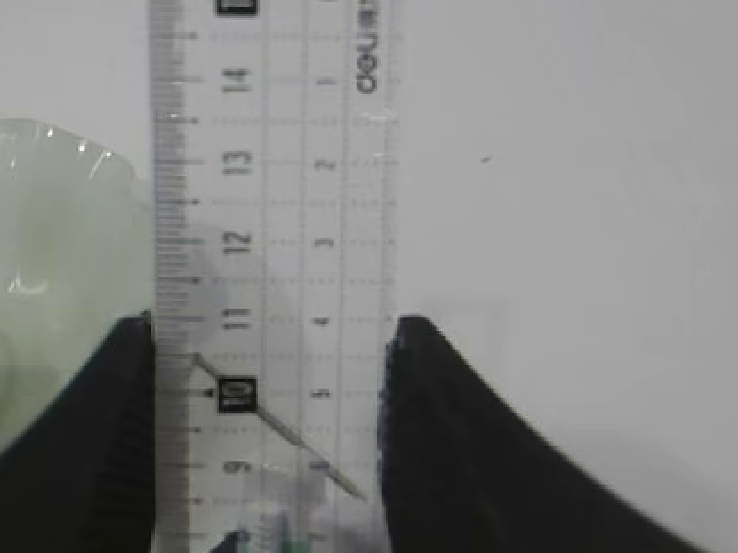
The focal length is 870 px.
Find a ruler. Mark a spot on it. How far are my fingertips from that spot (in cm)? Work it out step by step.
Where the fingertips would meet: at (267, 343), depth ≈ 12.1 cm
Ruler: at (274, 47), depth ≈ 10.7 cm
Ahead = object depth - fingertip depth = 10.7 - 12.1 = -1.4 cm
Right of the fingertips ≈ 0.1 cm
Down from the fingertips ≈ -3.9 cm
Total distance = √(ahead² + right² + down²) = √((-1.4)² + 0.1² + (-3.9)²) = 4.1 cm
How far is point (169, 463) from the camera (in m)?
0.118
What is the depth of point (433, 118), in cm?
44.1
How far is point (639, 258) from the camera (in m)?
0.347
